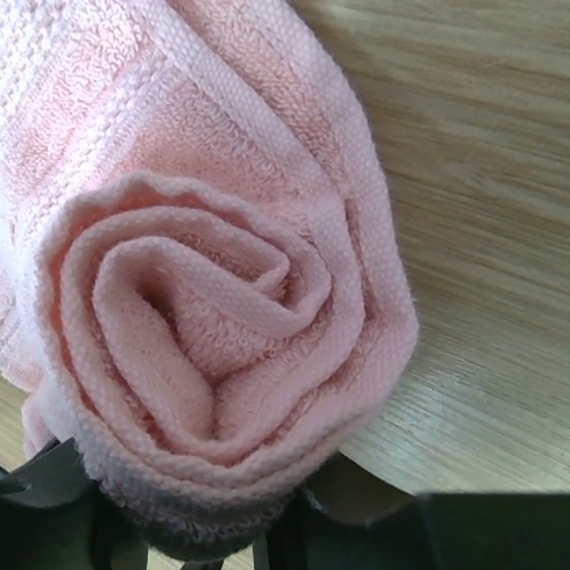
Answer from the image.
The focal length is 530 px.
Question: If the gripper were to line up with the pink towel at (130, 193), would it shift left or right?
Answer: Left, judging by the image.

